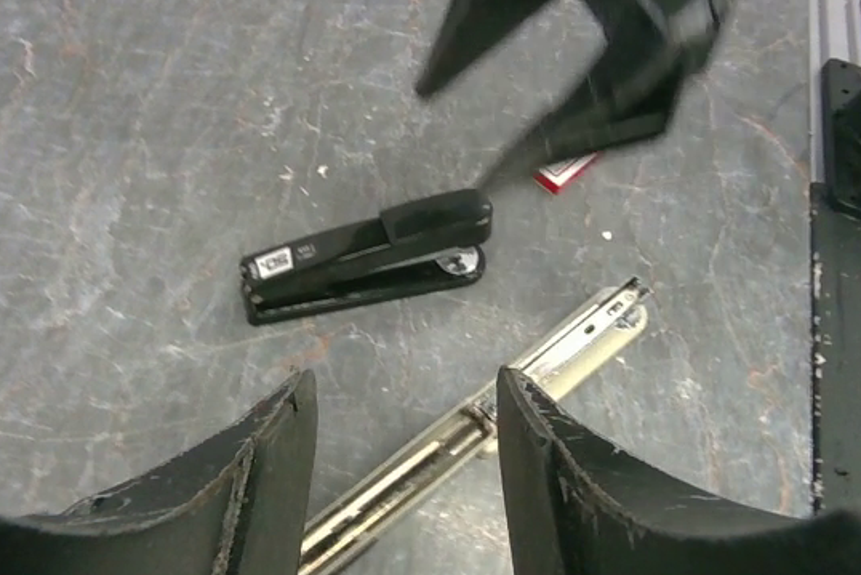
1. Where does the long silver metal bar at 608,321 sit laterally compared with the fingertips? In centimetres, please. Roughly is fine.
12 cm right
2. Lateral offset, tool tip to the white label at 274,263? In centimetres, please. Roughly is fine.
7 cm left
3. How far from the camera would you say the white label at 274,263 is? In centimetres, please. Roughly is fine.
34 cm
